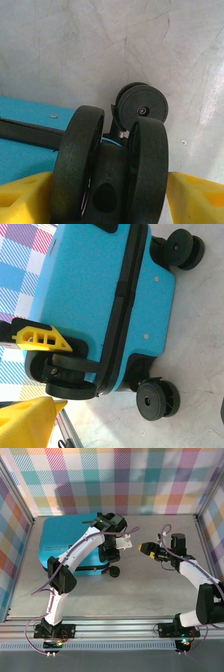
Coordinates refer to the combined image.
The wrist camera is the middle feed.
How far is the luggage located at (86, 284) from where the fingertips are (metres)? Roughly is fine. 0.20 metres from the fingertips.
